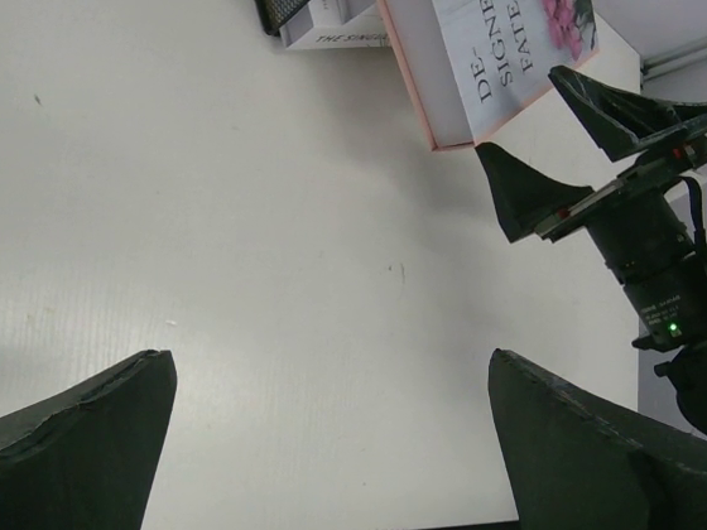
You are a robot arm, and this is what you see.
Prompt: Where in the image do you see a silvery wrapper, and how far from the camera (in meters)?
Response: Silvery wrapper not found

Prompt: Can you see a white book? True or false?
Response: True

